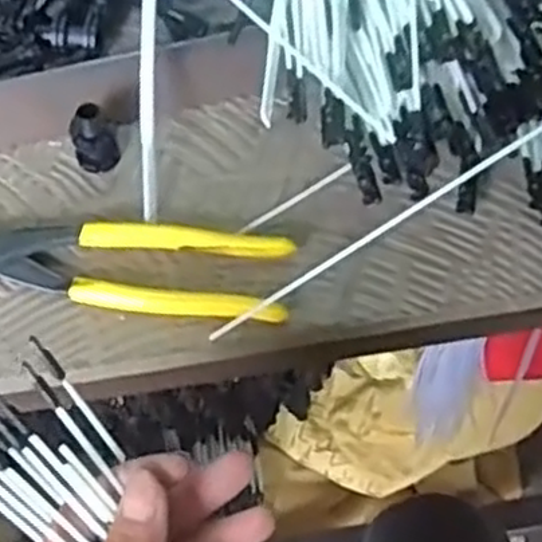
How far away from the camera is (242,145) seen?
1.639 feet

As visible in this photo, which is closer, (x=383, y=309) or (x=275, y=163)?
(x=383, y=309)

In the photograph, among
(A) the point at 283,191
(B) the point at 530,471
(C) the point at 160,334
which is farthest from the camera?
(B) the point at 530,471

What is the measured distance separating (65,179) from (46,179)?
0.035 feet

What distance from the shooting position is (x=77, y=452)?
0.32 metres

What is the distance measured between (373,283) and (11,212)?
0.635 feet

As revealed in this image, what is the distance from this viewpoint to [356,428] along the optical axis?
1060 mm

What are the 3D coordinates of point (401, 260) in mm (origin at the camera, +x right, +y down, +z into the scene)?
(65, -5, 460)

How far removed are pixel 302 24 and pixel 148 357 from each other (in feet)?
0.59

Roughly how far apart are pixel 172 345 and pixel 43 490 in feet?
0.42

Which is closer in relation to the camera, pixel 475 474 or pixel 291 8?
pixel 291 8

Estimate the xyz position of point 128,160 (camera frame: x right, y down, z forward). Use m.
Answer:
(-0.077, -0.060, 0.488)

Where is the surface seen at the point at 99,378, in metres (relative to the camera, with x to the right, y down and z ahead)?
(-0.083, 0.052, 0.436)

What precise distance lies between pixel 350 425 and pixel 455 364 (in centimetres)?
21.2

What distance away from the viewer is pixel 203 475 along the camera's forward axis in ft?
1.09

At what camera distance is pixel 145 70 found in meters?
0.48

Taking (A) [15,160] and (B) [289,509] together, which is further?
(B) [289,509]

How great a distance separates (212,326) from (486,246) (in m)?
0.14

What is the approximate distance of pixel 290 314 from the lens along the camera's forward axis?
440 millimetres

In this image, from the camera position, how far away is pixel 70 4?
20.88 inches

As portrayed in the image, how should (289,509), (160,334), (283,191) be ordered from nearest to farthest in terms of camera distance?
(160,334) < (283,191) < (289,509)

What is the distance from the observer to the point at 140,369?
1.434 ft

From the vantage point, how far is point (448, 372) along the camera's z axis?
90.3cm
